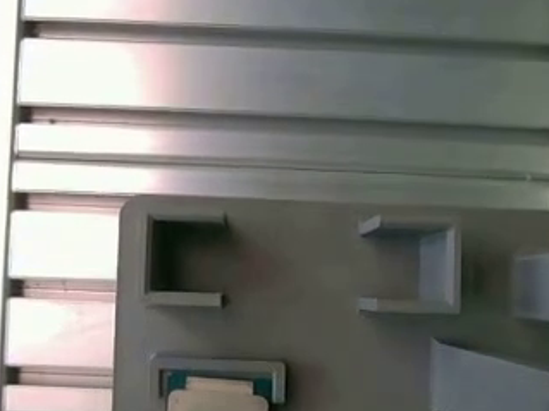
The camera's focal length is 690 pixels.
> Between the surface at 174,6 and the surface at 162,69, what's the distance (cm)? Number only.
3.1
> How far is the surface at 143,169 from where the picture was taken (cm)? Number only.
31.5
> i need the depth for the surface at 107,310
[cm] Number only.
30.5
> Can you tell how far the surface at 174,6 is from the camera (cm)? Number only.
32.3
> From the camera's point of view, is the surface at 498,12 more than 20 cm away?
Yes
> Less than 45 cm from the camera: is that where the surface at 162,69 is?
Yes
